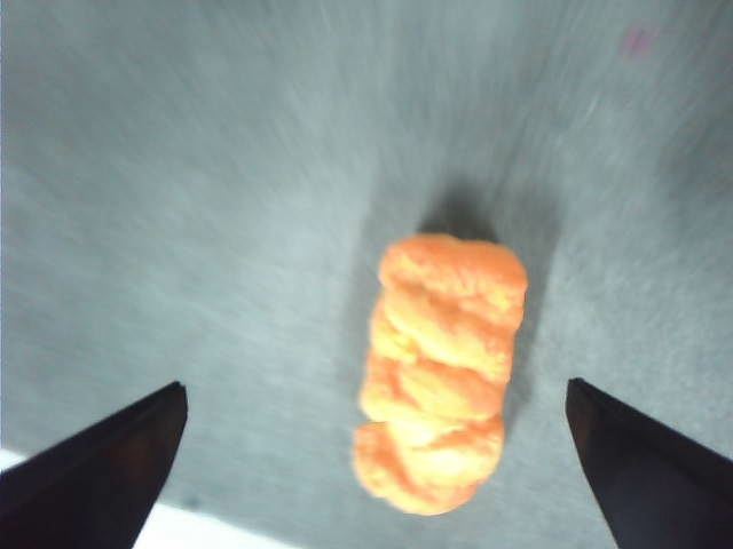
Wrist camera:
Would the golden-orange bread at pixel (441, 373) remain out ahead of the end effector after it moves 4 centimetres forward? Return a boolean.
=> true
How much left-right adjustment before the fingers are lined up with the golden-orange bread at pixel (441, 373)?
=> 23 millimetres right
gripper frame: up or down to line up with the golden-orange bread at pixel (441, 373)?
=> down
